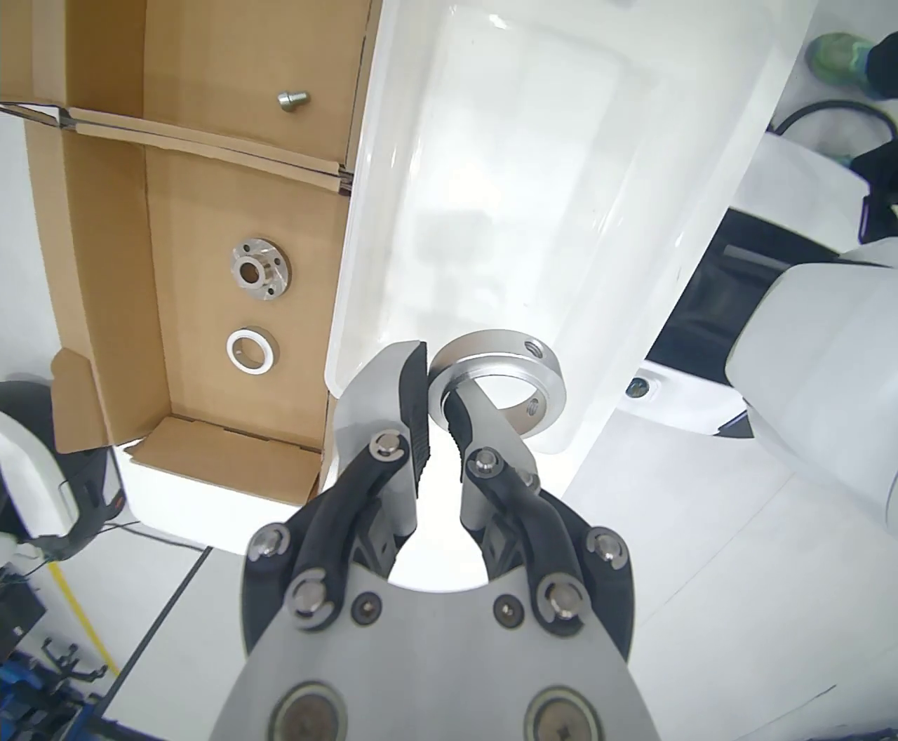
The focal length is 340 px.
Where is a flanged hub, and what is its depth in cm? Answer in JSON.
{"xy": [261, 268], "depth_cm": 29.4}
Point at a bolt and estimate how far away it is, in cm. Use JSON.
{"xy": [291, 102], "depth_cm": 24.6}
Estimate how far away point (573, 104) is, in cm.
24.3
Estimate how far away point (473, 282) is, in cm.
30.6
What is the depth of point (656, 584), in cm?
157.8
